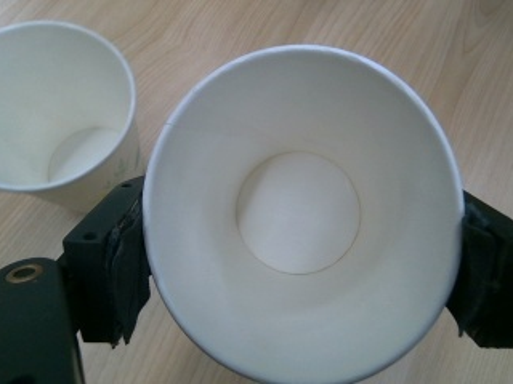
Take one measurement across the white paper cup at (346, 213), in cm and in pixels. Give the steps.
Actual size ≈ 7.3 cm
Endpoints: (145, 213), (462, 213)
Size in pixels = 462 − 145 = 317 px
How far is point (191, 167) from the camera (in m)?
0.09
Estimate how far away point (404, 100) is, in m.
0.08
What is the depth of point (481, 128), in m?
0.25
